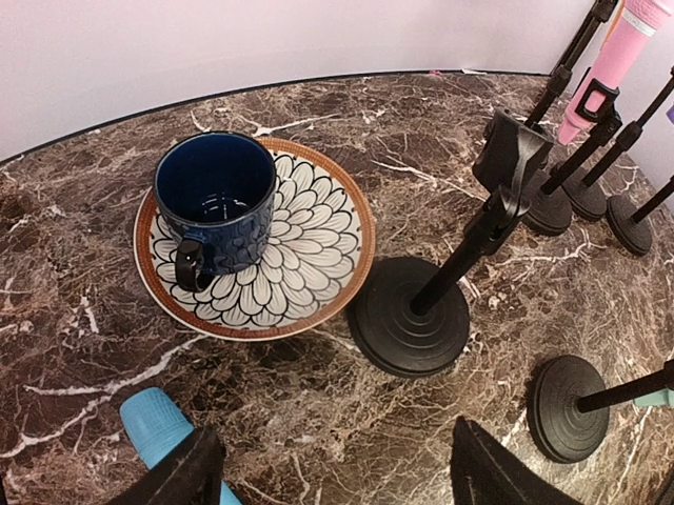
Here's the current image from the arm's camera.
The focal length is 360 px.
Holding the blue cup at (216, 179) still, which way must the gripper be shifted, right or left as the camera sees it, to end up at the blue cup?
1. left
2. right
1. left

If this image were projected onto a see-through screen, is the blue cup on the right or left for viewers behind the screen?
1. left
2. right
2. right

